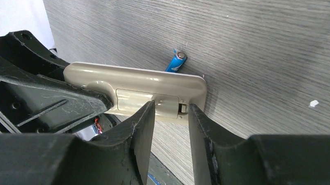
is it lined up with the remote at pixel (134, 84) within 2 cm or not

no

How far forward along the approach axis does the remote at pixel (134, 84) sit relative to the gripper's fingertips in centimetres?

1.6 cm

